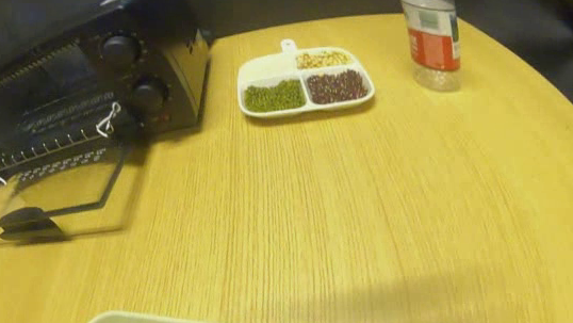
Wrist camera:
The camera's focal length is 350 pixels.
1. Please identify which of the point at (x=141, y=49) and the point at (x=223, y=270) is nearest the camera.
The point at (x=223, y=270)
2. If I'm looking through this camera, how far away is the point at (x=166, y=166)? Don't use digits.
Three hundred sixty-five millimetres
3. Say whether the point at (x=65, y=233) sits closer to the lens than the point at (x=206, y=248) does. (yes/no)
No
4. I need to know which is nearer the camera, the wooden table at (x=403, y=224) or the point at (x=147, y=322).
The point at (x=147, y=322)
